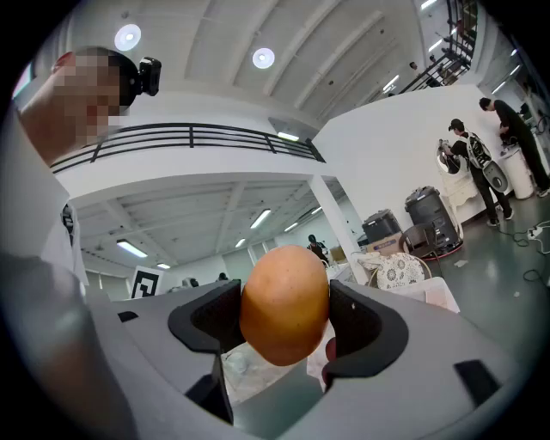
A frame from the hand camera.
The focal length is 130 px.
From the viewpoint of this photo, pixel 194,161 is 1.274 m away.
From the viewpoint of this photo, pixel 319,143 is 3.064 m away.
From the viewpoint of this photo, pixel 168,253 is 3.139 m away.
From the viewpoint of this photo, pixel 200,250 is 4.094 m away.
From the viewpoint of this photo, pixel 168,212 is 1.812 m away.
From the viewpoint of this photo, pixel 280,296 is 0.071 m away.
